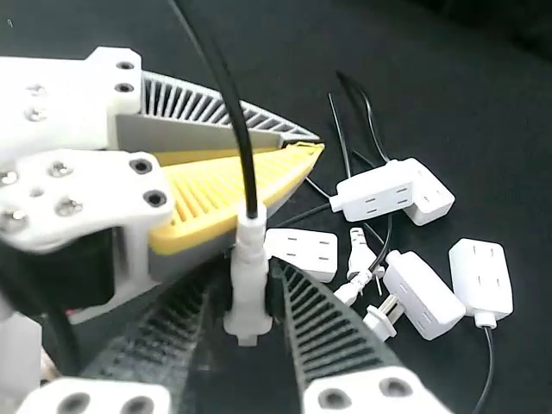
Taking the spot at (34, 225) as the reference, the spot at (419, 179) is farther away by 21 centimetres.
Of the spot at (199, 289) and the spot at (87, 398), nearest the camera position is the spot at (87, 398).
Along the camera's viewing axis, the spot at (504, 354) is 24 centimetres out.
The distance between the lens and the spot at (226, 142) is 12 centimetres.
